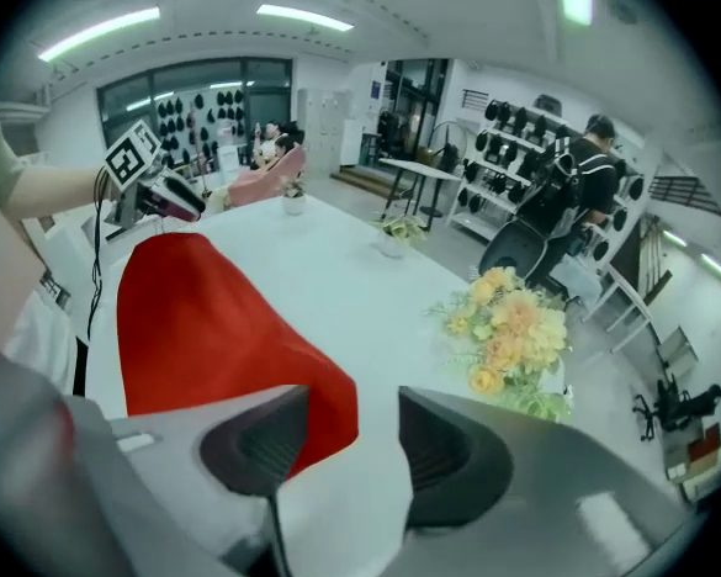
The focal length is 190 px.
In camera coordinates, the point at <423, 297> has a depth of 11.0 inches.
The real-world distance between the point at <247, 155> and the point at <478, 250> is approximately 175.0 inches.
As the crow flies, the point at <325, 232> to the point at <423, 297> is 9.5 inches.
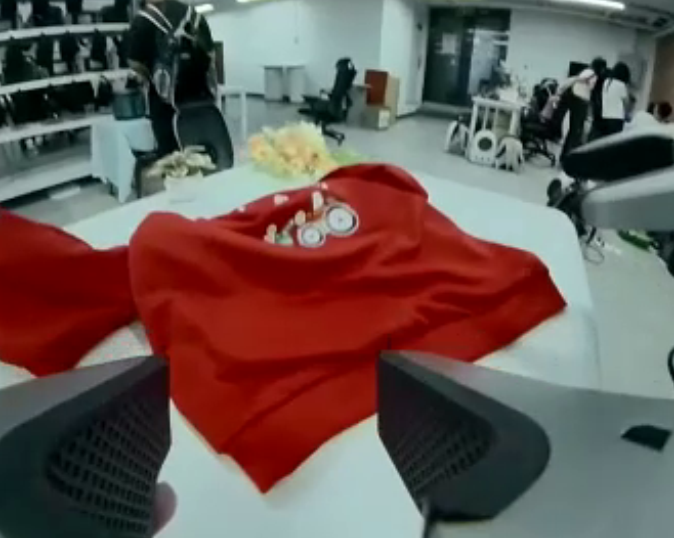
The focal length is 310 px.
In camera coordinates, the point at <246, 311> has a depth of 9.6 inches.
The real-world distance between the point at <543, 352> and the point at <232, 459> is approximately 10.2 inches.
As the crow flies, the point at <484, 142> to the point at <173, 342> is 157.4 inches.
